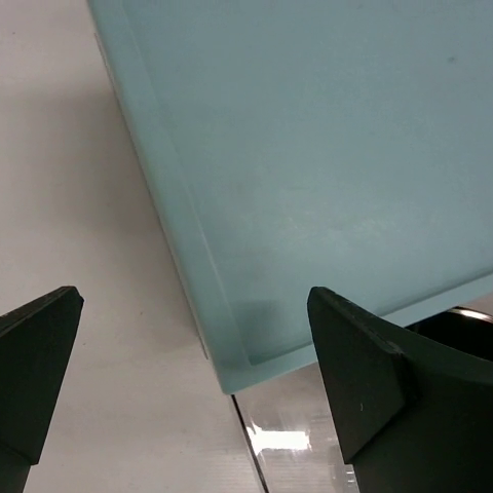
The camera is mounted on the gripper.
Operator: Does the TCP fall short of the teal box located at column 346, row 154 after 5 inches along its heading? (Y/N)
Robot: N
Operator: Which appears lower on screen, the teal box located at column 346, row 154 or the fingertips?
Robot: the fingertips
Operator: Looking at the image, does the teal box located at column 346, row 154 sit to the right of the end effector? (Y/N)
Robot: Y
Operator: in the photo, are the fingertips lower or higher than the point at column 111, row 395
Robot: higher
